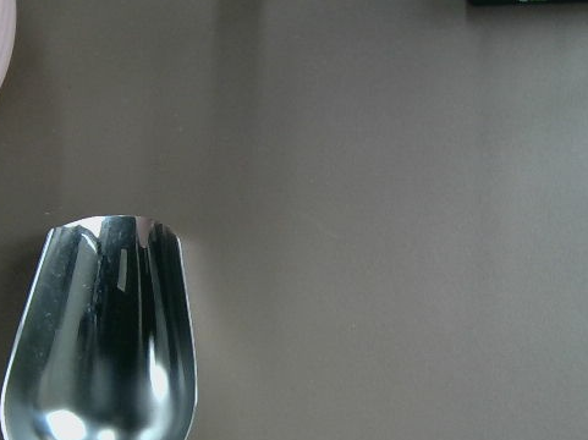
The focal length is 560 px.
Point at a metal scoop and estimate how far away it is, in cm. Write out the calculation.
Position in the image: (102, 366)
Edges: (5, 377), (192, 421)
Span in pixels = sqrt((192 - 5)^2 + (421 - 377)^2) = 192 px
Physical span: about 9.6 cm
Depth = focal length * physical span / span in pixels = 560 * 9.6 / 192 = 28.0 cm
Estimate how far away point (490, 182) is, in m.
0.317
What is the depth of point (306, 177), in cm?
31.7
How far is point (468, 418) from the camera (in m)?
0.320
